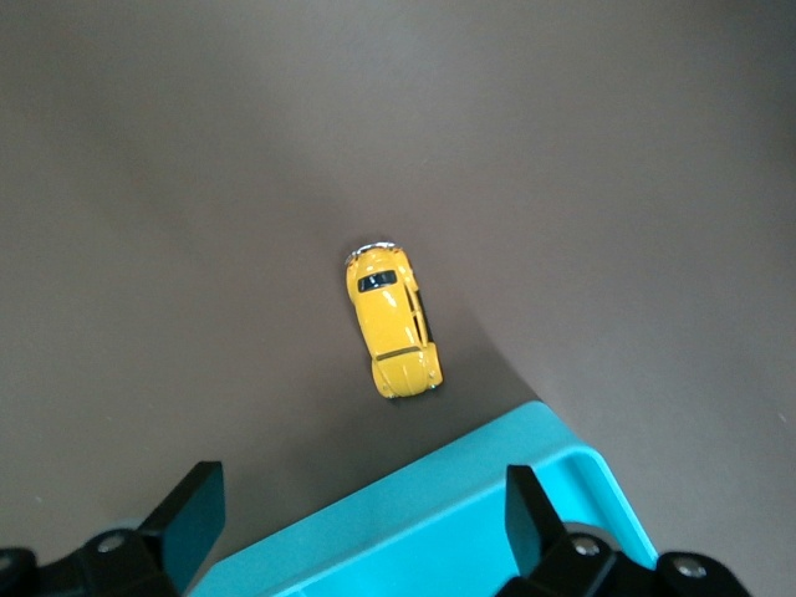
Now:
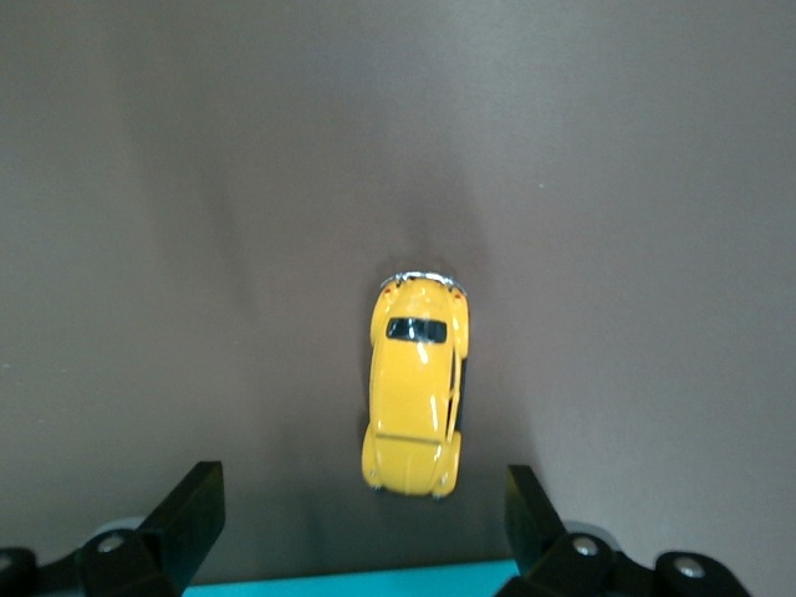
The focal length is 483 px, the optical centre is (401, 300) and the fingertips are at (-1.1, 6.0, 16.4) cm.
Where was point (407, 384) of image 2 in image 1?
[383, 317]
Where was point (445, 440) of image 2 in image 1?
[422, 346]
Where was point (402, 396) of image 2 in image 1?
[382, 325]
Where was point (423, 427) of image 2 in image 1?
[403, 341]
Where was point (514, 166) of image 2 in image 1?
[401, 155]
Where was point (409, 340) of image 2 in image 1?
[375, 288]
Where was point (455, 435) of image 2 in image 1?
[430, 343]
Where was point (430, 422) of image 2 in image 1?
[407, 336]
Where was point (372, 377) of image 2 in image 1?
[360, 322]
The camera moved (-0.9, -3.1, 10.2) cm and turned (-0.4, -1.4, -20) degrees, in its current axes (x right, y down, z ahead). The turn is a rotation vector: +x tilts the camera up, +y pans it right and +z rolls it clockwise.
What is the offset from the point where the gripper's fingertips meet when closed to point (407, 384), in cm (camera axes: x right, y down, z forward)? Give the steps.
In image 1: (383, 317)
Lens distortion: small
Without the rotation = (383, 317) rotated by (0.4, 1.4, 20) degrees = (390, 309)
Parallax in y = 309 − 384 = -75 px
Pixels from centre = 309 − 300 = 9 px
Depth = (focal length × move down − pixels from centre × move ahead) ÷ parallax = (483 × (-3.1) − 9 × 10.2) ÷ (-75) = (-1497.3 − 91.8) ÷ (-75) = -1589.1 ÷ (-75) = 21.2 cm
Right of the camera = (x − centre x) × depth ÷ focal length = (407 − 401) × 21.2 ÷ 483 = 0.3 cm
Down from the camera = (y − centre y) × depth ÷ focal length = (384 − 300) × 21.2 ÷ 483 = 3.7 cm
From the fingertips = (right, down, depth) − fingertips = (0.3, 3.7, 21.2) − (-1.1, 6.0, 16.4) = (1.4, -2.3, 4.8) cm
Would closing now pinch that exact spot? no
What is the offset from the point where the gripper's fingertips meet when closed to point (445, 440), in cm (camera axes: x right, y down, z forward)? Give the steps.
In image 1: (422, 346)
Lens distortion: small
Without the rotation = (422, 346) rotated by (0.4, 1.4, 20) degrees = (417, 349)
Parallax in y = 349 − 440 = -91 px
Pixels from centre = 349 − 300 = 49 px
Depth = (focal length × move down − pixels from centre × move ahead) ÷ parallax = (483 × (-3.1) − 49 × 10.2) ÷ (-91) = (-1497.3 − 499.8) ÷ (-91) = -1997.1 ÷ (-91) = 21.9 cm
Right of the camera = (x − centre x) × depth ÷ focal length = (445 − 401) × 21.9 ÷ 483 = 2.0 cm
Down from the camera = (y − centre y) × depth ÷ focal length = (440 − 300) × 21.9 ÷ 483 = 6.3 cm
From the fingertips = (right, down, depth) − fingertips = (2.0, 6.3, 21.9) − (-1.1, 6.0, 16.4) = (3.1, 0.3, 5.5) cm
Would closing now pinch that exact spot? no
